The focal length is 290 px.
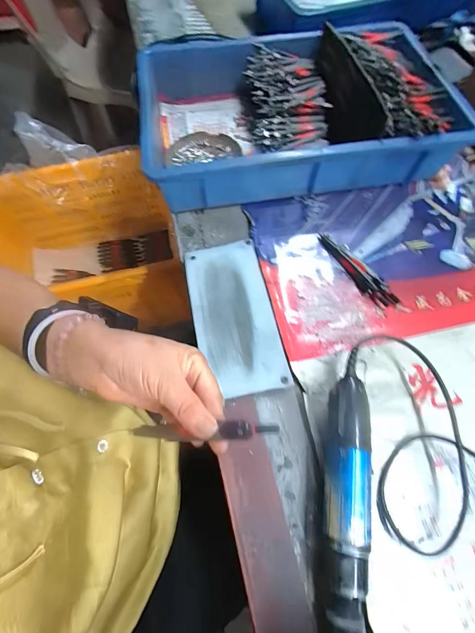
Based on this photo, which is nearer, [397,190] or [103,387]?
[103,387]

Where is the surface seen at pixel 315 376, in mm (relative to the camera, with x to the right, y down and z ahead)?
(87, 66, 322)

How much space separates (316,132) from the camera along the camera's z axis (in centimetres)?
45.8

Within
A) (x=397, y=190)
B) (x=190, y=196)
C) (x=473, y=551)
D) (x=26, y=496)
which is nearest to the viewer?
(x=26, y=496)

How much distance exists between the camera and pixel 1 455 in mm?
193

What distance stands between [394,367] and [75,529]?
0.345 meters

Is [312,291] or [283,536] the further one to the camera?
[312,291]

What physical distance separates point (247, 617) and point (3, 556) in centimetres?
79.0

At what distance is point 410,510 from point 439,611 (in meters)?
0.073

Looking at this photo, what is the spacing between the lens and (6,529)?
0.599 ft

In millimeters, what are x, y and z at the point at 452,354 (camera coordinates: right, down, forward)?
(249, 44, 336)

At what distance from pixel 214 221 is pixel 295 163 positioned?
129 millimetres

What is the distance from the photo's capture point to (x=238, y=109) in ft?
1.697

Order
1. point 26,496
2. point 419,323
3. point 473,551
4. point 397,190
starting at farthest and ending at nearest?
point 397,190
point 419,323
point 473,551
point 26,496

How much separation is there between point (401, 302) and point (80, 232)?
863 millimetres

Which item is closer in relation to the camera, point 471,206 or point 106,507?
point 106,507

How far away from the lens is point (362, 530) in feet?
0.759

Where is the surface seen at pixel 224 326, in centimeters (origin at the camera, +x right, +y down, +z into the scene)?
(-1.5, 1.2, 33.6)

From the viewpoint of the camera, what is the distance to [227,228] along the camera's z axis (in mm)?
413

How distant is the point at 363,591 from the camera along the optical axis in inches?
8.74

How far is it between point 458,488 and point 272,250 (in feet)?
1.068

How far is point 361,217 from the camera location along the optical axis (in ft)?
1.378

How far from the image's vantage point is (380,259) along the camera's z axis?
389mm
